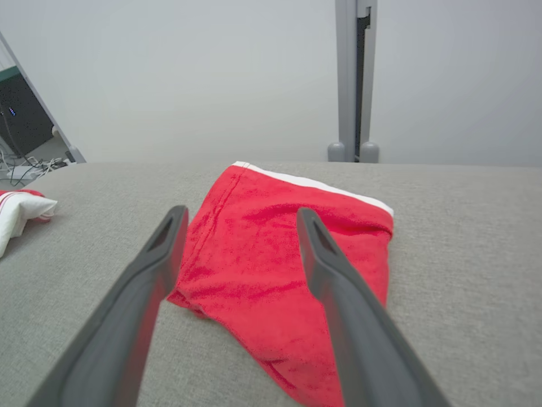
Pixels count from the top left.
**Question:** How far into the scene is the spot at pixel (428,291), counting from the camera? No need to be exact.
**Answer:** 21cm

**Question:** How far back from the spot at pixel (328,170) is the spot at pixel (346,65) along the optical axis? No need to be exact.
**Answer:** 16cm

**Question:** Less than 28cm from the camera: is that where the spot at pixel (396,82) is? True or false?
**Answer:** false

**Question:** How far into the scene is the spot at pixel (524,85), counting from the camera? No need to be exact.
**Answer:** 47cm

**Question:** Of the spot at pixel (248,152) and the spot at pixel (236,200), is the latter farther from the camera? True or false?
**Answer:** false

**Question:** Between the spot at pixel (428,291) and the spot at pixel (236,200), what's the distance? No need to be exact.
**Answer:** 16cm

